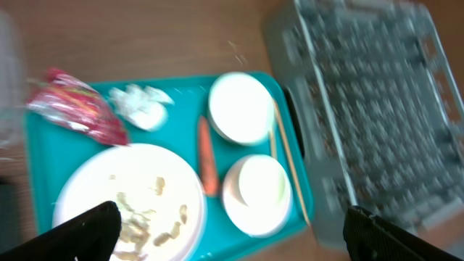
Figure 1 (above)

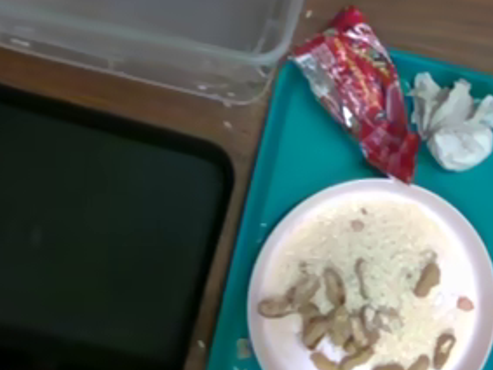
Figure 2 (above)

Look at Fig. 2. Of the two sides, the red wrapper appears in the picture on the right.
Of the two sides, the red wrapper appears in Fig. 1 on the left.
